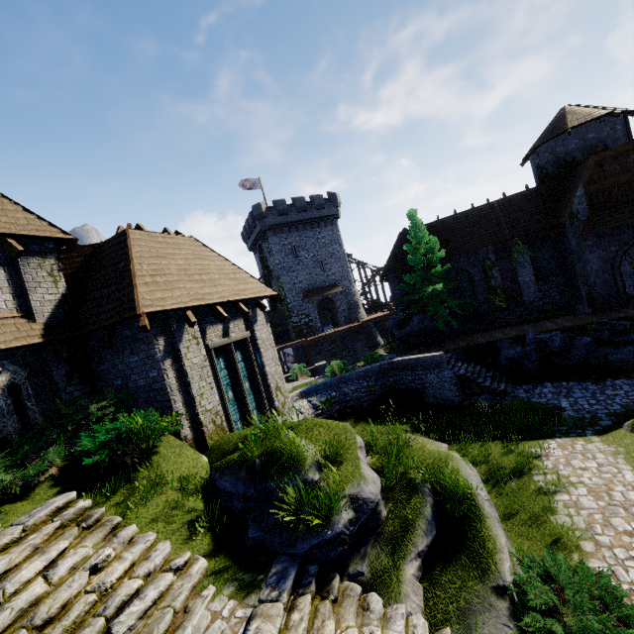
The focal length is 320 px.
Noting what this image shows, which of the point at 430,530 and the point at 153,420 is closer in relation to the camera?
the point at 430,530

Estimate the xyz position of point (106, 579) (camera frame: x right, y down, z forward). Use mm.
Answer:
(-3287, 4091, 4949)

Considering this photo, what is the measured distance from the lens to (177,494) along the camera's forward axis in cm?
718

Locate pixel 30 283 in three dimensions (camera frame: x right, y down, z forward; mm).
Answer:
(-8079, -935, 8930)

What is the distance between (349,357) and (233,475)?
111 ft

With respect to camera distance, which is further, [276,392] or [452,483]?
[276,392]

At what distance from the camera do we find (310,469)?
6.26 metres

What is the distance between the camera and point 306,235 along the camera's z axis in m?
40.4

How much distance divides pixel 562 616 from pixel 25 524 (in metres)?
8.90

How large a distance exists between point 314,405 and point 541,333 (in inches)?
507

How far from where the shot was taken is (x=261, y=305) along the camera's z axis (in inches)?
516

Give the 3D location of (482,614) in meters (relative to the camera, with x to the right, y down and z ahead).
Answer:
(2.71, 4.86, 5.17)

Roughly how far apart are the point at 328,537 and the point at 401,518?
179 cm

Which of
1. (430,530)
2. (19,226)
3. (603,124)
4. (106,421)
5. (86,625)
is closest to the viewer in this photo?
(86,625)

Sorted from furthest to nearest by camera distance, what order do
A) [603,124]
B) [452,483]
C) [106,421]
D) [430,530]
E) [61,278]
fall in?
[603,124] > [61,278] > [106,421] > [452,483] > [430,530]

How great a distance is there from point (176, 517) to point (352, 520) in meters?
3.65

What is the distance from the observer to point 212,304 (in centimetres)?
1059

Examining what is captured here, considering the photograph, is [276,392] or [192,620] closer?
[192,620]

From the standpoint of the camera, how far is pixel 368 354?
25.0 metres

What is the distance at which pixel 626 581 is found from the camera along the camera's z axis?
584 cm

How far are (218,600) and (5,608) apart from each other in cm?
283

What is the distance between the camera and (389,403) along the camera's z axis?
58.6 ft

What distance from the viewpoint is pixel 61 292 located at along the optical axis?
9586 mm
